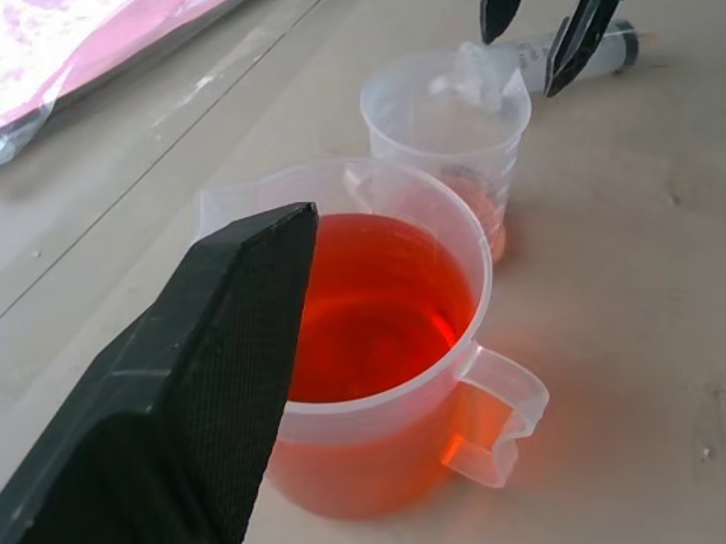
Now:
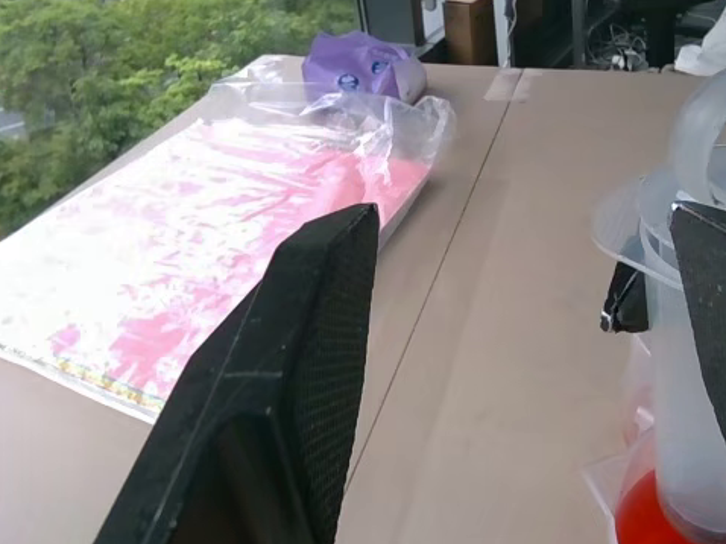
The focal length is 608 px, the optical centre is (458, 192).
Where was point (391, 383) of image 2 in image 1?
[170, 146]
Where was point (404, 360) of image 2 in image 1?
[193, 128]
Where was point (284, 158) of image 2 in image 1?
out of view
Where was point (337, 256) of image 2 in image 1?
on the gripper
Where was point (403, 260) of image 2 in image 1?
[234, 40]
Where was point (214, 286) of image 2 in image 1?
[6, 29]
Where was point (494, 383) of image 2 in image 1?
[272, 158]
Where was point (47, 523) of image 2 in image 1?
out of view
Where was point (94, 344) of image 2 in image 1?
out of view
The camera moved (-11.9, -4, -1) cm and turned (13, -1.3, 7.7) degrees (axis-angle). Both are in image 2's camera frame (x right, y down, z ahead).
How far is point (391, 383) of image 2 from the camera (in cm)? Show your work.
Same point in image 1: (170, 146)
Lens distortion: small
With the camera's turn undone = (170, 146) rotated by (-13, 1.3, -7.7) degrees = (188, 323)
Shift in x = 188 − 391 = -203 px
Pixels from centre = 188 − 458 = -270 px
Depth = (focal length × move right − pixels from centre × move ahead) ÷ shift = (608 × (-11.9) − (-270) × (-1)) ÷ (-203) = (-7235.2 − 270) ÷ (-203) = -7505.2 ÷ (-203) = 37.0 cm
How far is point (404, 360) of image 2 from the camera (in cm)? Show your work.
Same point in image 1: (193, 128)
Lens distortion: small
With the camera's turn undone = (193, 128) rotated by (-13, 1.3, -7.7) degrees = (210, 301)
Shift in x = 210 − 404 = -194 px
Pixels from centre = 210 − 458 = -248 px
Depth = (focal length × move right − pixels from centre × move ahead) ÷ shift = (608 × (-11.9) − (-248) × (-1)) ÷ (-194) = (-7235.2 − 248) ÷ (-194) = -7483.2 ÷ (-194) = 38.6 cm
